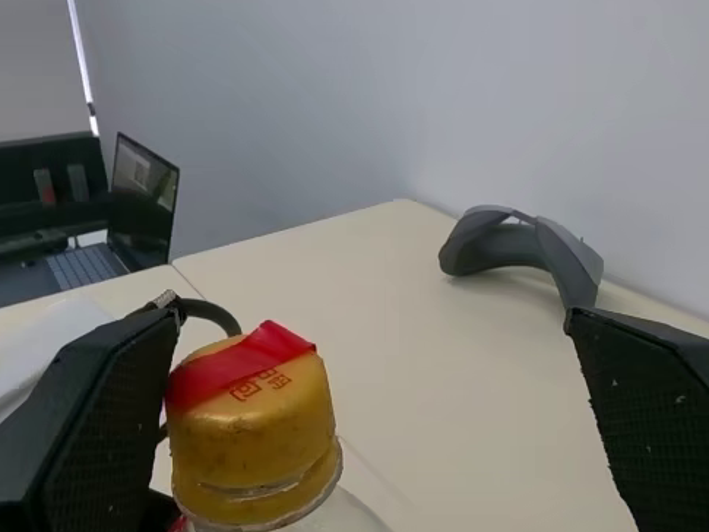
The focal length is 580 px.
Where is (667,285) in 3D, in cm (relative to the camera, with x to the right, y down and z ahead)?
(32.6, 2.1, 62.0)

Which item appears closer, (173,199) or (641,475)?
(641,475)

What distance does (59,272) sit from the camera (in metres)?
0.920

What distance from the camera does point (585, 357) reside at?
0.100m

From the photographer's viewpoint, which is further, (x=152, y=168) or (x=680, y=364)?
(x=152, y=168)

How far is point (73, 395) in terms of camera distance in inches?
2.53

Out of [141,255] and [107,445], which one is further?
[141,255]

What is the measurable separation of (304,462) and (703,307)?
2.043 ft

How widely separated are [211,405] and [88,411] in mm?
26

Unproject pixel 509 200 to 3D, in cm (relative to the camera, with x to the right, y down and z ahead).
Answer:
(19.7, -8.3, 74.8)

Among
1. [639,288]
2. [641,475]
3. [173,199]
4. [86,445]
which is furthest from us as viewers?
[173,199]

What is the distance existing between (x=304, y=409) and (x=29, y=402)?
1.52 inches

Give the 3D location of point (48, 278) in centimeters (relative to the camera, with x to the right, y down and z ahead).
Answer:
(-49.8, 2.0, 90.2)

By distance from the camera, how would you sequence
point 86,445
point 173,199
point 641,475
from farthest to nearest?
point 173,199 → point 641,475 → point 86,445

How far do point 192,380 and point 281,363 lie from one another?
15 millimetres

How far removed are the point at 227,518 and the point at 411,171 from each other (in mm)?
803

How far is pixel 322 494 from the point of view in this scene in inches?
3.71

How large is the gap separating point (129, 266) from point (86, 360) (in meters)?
0.930

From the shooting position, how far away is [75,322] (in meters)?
0.123

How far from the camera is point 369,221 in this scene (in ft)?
2.668

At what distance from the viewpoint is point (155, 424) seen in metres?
0.082

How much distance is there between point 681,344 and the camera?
0.078 metres

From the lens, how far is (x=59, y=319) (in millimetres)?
122
